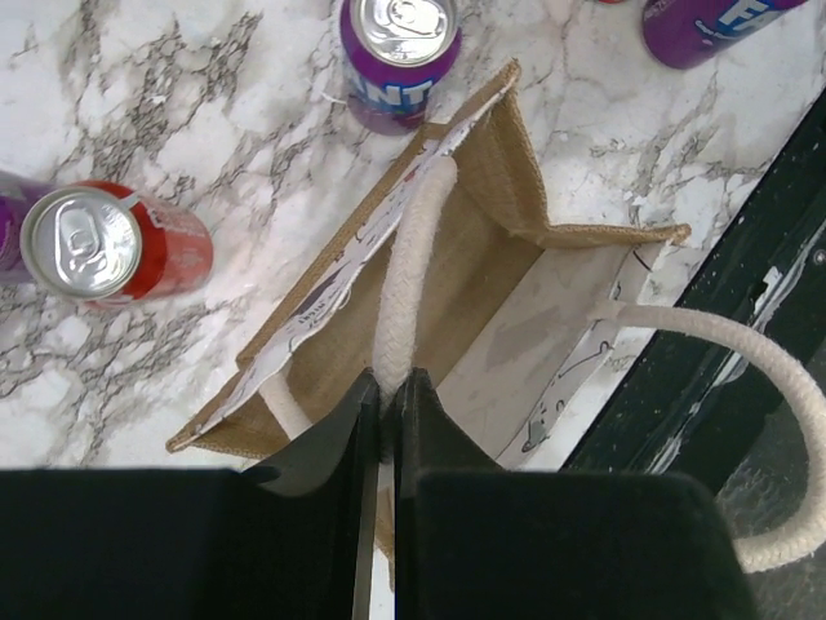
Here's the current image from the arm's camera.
What's the left-right separation from the fingertips to the red cola can seen at column 105, row 244? In mm, please. Answer in a sentence.
The off-center distance of the red cola can seen at column 105, row 244 from the gripper centerline is 142 mm left.
The canvas bag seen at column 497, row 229 right of the gripper? Answer yes or no.
yes
How far is the fingertip position from the purple can seen at column 403, row 44? In mm, please. Answer in a sentence.
Measured at the fingertips, my distance to the purple can seen at column 403, row 44 is 184 mm.
Would moving the gripper 340 mm in its pointing direction leave it still before the canvas bag? Answer yes or no.
no
Report the distance the red cola can seen at column 105, row 244 lies ahead of the fingertips along the gripper's heading. In mm, please. Answer in a sentence.
Only counting the approach direction, the red cola can seen at column 105, row 244 is forward of the fingertip plane by 100 mm.
